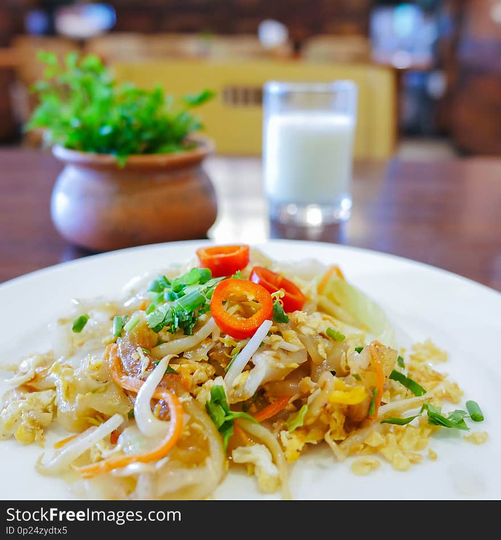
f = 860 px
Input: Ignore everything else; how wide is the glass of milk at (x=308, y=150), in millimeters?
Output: 63 mm
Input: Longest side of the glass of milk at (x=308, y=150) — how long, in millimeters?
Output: 102 mm
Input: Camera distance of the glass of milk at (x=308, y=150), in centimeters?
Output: 60.3 cm
